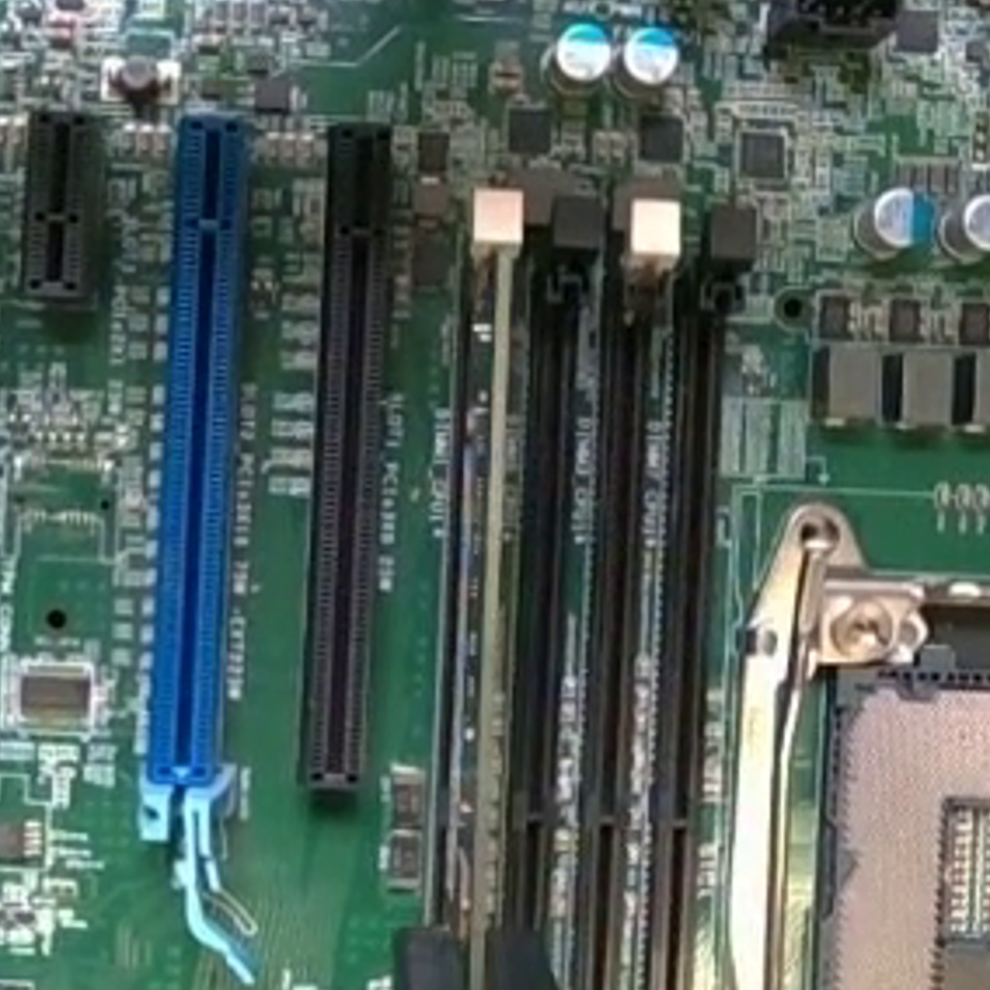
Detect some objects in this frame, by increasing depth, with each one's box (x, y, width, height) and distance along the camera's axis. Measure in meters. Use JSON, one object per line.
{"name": "white plastic connector", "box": [624, 195, 59, 84], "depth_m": 0.177}
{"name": "white plastic connector", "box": [471, 188, 55, 66], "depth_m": 0.178}
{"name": "black memory slot", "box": [505, 254, 84, 673], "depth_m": 0.185}
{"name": "blue expansion slot", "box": [139, 115, 115, 868], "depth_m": 0.186}
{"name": "black expansion slot", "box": [17, 112, 88, 195], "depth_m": 0.187}
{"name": "black expansion slot", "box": [300, 122, 94, 676], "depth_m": 0.190}

